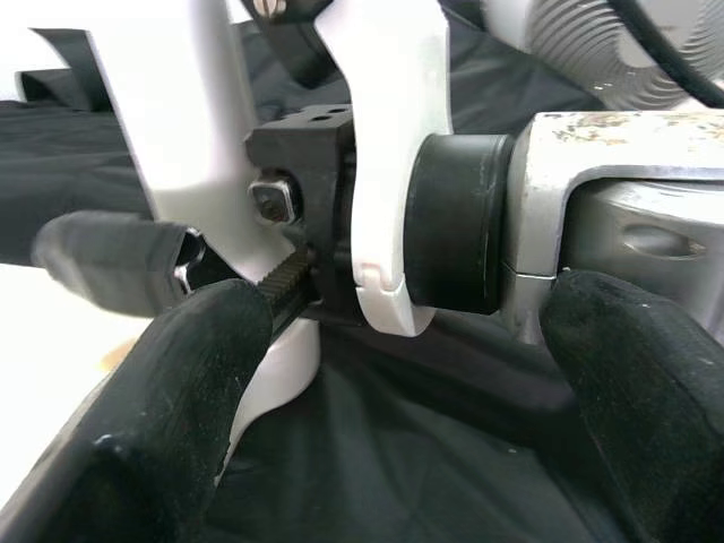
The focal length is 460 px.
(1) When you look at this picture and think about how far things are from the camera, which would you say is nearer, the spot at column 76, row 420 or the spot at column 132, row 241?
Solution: The spot at column 76, row 420.
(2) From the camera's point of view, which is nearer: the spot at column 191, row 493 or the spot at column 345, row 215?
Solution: The spot at column 191, row 493.
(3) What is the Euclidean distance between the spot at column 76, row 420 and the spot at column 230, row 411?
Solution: 3.0 centimeters.
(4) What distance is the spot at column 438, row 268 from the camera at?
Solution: 10.2 centimeters.
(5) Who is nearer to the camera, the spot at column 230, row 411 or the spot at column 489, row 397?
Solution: The spot at column 230, row 411.
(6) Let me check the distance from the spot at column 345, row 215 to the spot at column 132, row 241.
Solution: 4.7 centimeters.
